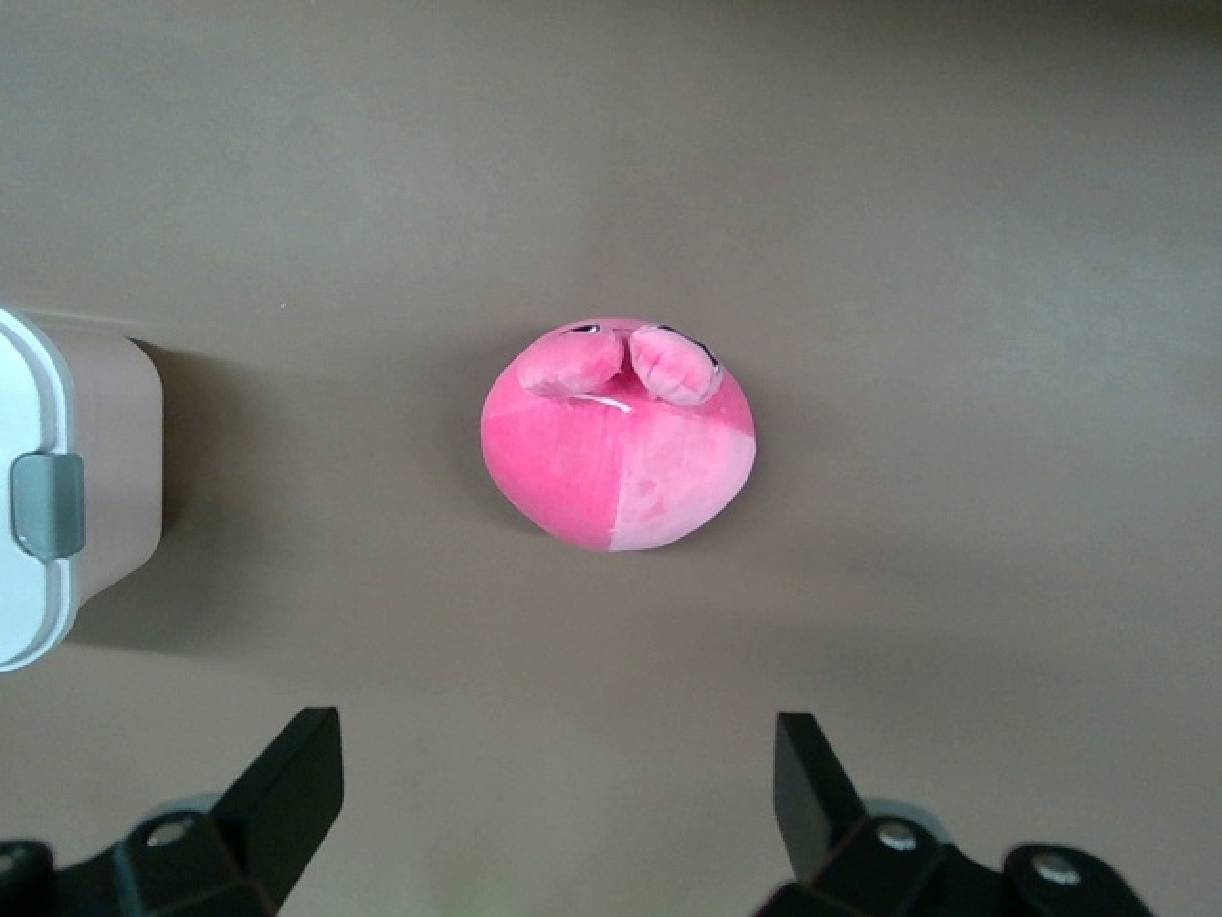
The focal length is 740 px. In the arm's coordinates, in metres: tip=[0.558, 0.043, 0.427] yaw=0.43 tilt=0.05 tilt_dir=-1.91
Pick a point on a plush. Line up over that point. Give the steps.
Plush: pixel (617, 430)
Going straight down, the gripper lands at: (608, 490)
Error right in the image ≈ 0.006 m
Error up in the image ≈ 0.036 m
Image right, in the arm's axes = (cos(yaw), sin(yaw)) = (cos(0.43), sin(0.43)) = (0.909, 0.417)
Image up, in the arm's axes = (-sin(yaw), cos(yaw)) = (-0.417, 0.909)
Move = error right * image right + error up * image up = 0.006 * (0.909, 0.417) + 0.036 * (-0.417, 0.909) = (-0.010, 0.035) m
Target = tip + move = (0.558, 0.043) + (-0.010, 0.035) = (0.548, 0.078) m
Length of the move = sqrt((-0.010)^2 + 0.035^2) = 0.036 m
Already lined up (within 0.02 m)? 0.036 >= 0.02, so no
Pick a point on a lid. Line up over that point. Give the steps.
Lid: pixel (41, 469)
Going straight down, the gripper lands at: (608, 490)
Error right in the image ≈ -0.329 m
Error up in the image ≈ 0.018 m
Image right, in the arm's axes = (cos(yaw), sin(yaw)) = (cos(0.43), sin(0.43)) = (0.909, 0.417)
Image up, in the arm's axes = (-sin(yaw), cos(yaw)) = (-0.417, 0.909)
Move = error right * image right + error up * image up = -0.329 * (0.909, 0.417) + 0.018 * (-0.417, 0.909) = (-0.307, -0.121) m
Target = tip + move = (0.558, 0.043) + (-0.307, -0.121) = (0.251, -0.078) m
Length of the move = sqrt((-0.307)^2 + (-0.121)^2) = 0.330 m
Already lined up (within 0.02 m)? 0.330 >= 0.02, so no
